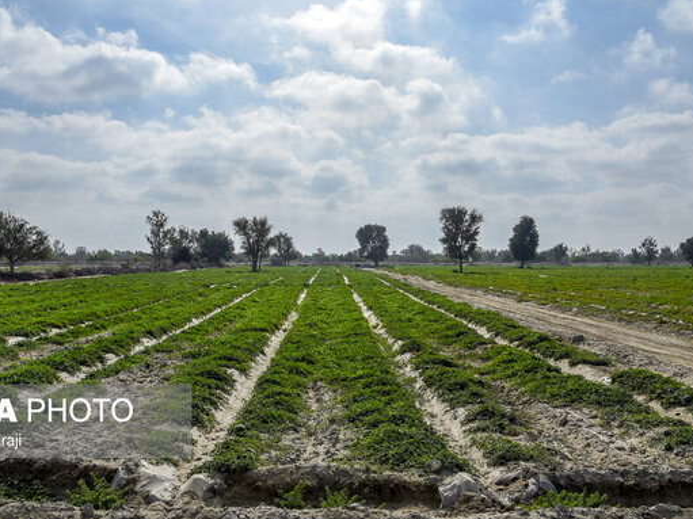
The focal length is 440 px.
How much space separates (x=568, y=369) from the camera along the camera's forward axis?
14.0m

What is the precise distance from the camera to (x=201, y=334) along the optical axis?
60.5 ft

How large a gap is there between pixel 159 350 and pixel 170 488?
9694 mm

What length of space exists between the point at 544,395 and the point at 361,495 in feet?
20.4

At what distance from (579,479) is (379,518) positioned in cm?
321

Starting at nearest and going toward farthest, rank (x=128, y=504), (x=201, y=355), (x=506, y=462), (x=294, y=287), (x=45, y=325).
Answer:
(x=128, y=504)
(x=506, y=462)
(x=201, y=355)
(x=45, y=325)
(x=294, y=287)

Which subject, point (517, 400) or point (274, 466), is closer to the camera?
point (274, 466)

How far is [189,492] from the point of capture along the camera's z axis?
247 inches

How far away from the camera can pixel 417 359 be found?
1405cm

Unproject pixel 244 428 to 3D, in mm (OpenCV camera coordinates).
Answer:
(-1982, 3286, 8497)

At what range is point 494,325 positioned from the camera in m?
20.7

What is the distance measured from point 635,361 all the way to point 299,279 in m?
51.8

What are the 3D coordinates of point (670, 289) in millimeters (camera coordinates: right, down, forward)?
(30573, 2863, 43766)

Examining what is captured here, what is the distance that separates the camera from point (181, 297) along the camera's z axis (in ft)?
112

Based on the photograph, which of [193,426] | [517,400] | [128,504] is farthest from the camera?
[517,400]

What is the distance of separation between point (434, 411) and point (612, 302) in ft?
89.0

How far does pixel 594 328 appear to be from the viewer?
22.5 m

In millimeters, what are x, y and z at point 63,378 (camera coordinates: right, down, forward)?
(-7643, 3227, 11546)

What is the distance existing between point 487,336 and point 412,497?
14.2 m

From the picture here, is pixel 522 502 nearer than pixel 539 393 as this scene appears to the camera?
Yes

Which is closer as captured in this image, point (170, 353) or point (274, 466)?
point (274, 466)

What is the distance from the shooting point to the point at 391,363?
1443 cm

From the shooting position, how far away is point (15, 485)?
6498 mm
